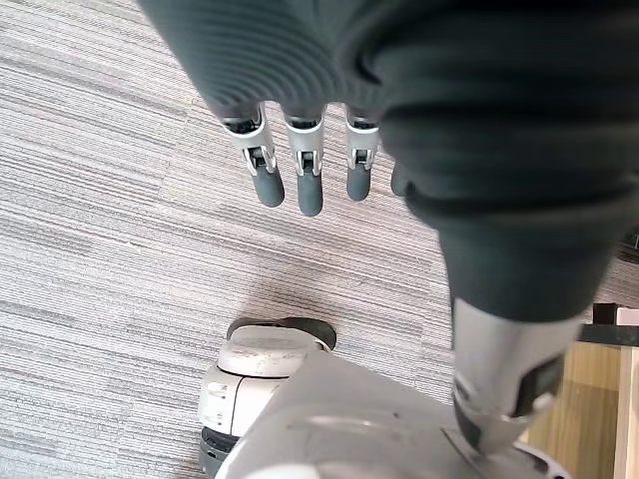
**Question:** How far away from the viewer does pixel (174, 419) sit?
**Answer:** 48.5 cm

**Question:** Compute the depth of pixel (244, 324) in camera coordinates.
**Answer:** 52.4 cm

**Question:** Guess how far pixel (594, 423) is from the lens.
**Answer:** 45.9 cm

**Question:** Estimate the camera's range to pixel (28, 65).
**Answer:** 53.0 cm

